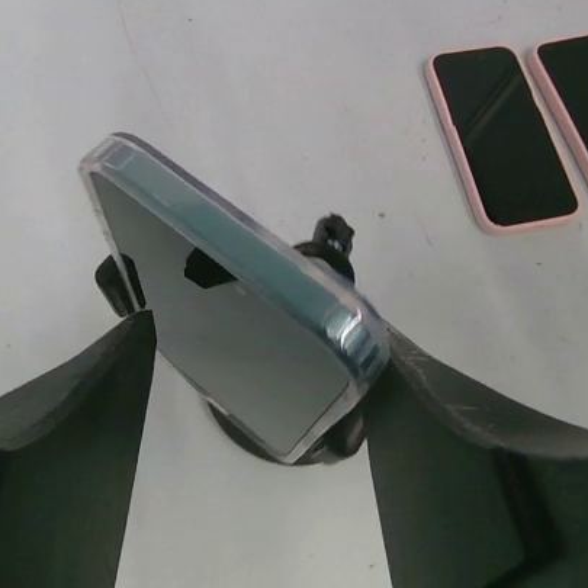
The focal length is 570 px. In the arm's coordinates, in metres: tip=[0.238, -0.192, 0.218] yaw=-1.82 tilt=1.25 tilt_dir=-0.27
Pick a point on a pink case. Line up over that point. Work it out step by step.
Pink case: at (488, 225)
Going straight down, the gripper lands at: (252, 311)
Error right in the image ≈ 0.173 m
Error up in the image ≈ 0.113 m
Image right, in the arm's axes = (cos(yaw), sin(yaw)) = (cos(-1.82), sin(-1.82)) = (-0.247, -0.969)
Image up, in the arm's axes = (-sin(yaw), cos(yaw)) = (0.969, -0.247)
Move = error right × image right + error up × image up = 0.173 × (-0.247, -0.969) + 0.113 × (0.969, -0.247) = (0.067, -0.196) m
New position = tip + move = (0.238, -0.192) + (0.067, -0.196) = (0.305, -0.388) m
Distance to move = √(0.067² + (-0.196)²) = 0.207 m
Lined up before the move (within 0.02 m)? 0.207 ≥ 0.02, so no
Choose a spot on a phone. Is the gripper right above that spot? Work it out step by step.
Phone: at (507, 158)
Going straight down, the gripper lands at: (252, 311)
Error right in the image ≈ 0.195 m
Error up in the image ≈ 0.165 m
Image right, in the arm's axes = (cos(yaw), sin(yaw)) = (cos(-1.82), sin(-1.82)) = (-0.247, -0.969)
Image up, in the arm's axes = (-sin(yaw), cos(yaw)) = (0.969, -0.247)
Move = error right × image right + error up × image up = 0.195 × (-0.247, -0.969) + 0.165 × (0.969, -0.247) = (0.112, -0.230) m
New position = tip + move = (0.238, -0.192) + (0.112, -0.230) = (0.350, -0.422) m
Distance to move = √(0.112² + (-0.230)²) = 0.256 m
Lined up (within 0.02 m)? 0.256 ≥ 0.02, so no
